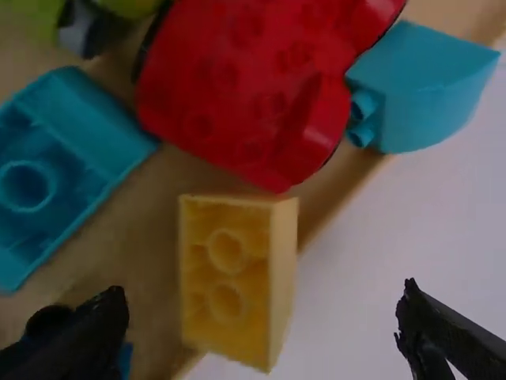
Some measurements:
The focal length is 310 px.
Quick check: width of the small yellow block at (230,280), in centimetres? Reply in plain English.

roughly 4 cm

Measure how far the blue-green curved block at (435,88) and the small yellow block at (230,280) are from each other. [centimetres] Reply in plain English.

About 8 cm.

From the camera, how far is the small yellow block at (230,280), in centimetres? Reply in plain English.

Somewhere near 9 cm.

